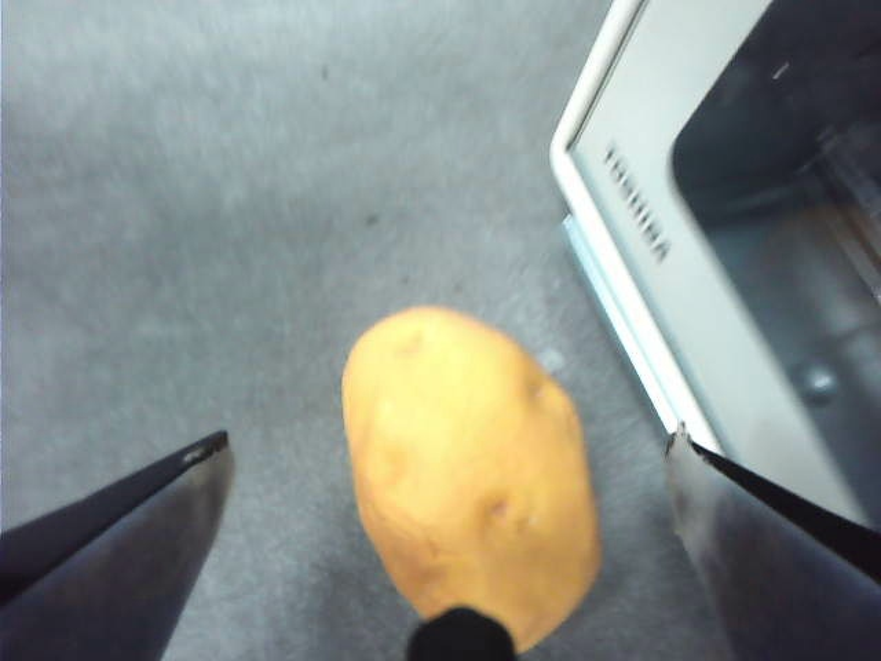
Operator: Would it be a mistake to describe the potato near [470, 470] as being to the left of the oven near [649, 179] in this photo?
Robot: no
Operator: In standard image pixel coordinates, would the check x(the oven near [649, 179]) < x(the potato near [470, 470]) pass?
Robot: no
